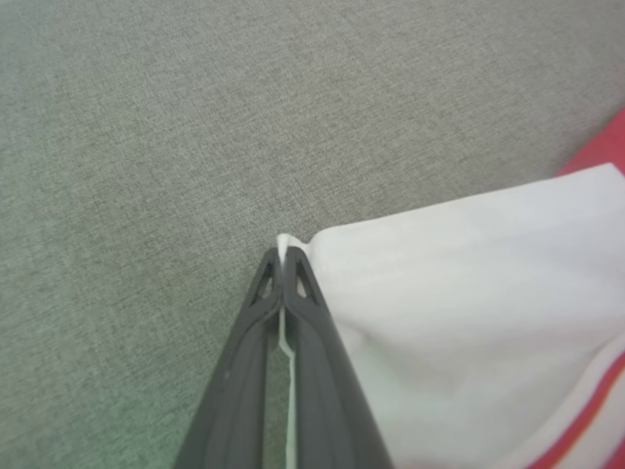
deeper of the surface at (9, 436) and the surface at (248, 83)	surface at (248, 83)
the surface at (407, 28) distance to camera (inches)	6.9
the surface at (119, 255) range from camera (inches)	4.0
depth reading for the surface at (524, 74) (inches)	7.1
